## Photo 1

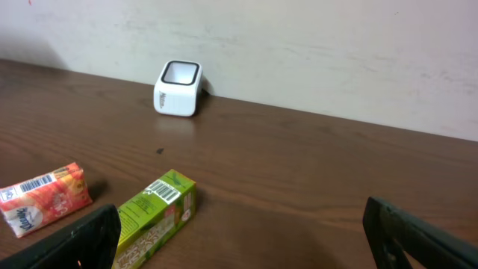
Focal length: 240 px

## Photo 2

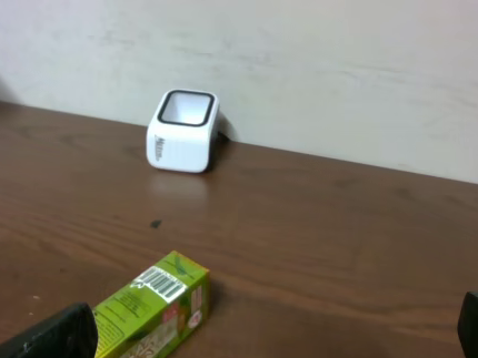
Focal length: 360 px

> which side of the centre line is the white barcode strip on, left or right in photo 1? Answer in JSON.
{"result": "left"}
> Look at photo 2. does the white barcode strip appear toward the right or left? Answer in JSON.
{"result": "left"}
